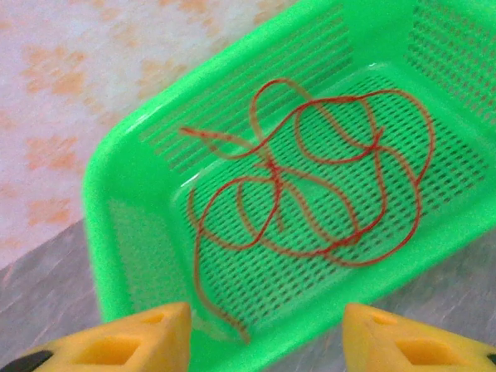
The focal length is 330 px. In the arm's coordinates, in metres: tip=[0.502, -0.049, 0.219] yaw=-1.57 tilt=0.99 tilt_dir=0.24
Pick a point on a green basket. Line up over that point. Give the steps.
Green basket: pixel (456, 53)
Spot straight below the gripper: (355, 351)
Offset right in the picture ≈ 0.124 m
Offset up in the picture ≈ 0.231 m
Picture right, in the arm's axes = (cos(yaw), sin(yaw)) = (cos(-1.57), sin(-1.57)) = (0.001, -1.000)
Picture up, in the arm's axes = (-sin(yaw), cos(yaw)) = (1.000, 0.001)
Move = offset right · picture right + offset up · picture up = 0.124 · (0.001, -1.000) + 0.231 · (1.000, 0.001) = (0.231, -0.124) m
Goal = tip + move = (0.502, -0.049) + (0.231, -0.124) = (0.733, -0.173) m
Length of the move = √(0.231² + (-0.124)²) = 0.262 m
Lined up to begin with (within 0.02 m)? 0.262 ≥ 0.02, so no
